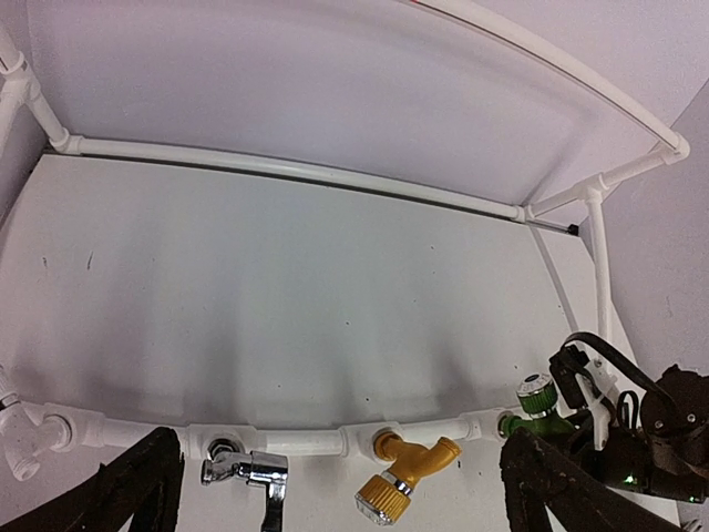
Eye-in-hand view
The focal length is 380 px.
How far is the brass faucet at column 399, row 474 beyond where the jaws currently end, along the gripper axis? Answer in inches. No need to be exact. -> 4
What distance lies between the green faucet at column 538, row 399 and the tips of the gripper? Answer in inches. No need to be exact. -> 11
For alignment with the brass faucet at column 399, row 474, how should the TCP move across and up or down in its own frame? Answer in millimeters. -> right by 41, then down by 171
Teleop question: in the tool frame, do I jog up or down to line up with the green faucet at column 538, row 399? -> down
